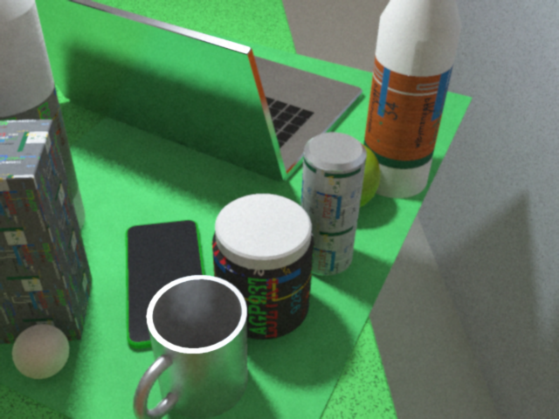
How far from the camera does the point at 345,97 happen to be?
32.84 inches

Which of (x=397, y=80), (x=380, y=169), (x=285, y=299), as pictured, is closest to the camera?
(x=285, y=299)

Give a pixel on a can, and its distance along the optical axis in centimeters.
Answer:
(333, 197), 54.6 centimeters

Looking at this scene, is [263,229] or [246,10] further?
[246,10]

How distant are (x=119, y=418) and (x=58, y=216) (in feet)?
0.535

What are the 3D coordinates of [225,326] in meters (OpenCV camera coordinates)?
(-0.044, 0.096, 0.527)

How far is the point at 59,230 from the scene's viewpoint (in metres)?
0.498

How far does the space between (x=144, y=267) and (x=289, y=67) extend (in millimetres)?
401

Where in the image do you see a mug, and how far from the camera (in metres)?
(196, 371), 0.459 metres

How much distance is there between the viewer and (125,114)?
776mm

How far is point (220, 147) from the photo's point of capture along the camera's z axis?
2.370 feet

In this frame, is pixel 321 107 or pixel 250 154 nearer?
pixel 250 154

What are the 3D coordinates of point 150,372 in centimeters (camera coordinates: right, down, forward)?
(-8.9, 11.2, 44.4)

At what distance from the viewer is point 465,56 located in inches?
48.68

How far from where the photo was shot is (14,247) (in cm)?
47.6

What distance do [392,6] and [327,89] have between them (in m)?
0.260

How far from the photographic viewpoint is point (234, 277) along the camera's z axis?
50.8 cm

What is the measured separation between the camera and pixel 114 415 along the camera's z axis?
19.72 inches

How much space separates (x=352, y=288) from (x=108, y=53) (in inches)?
13.53
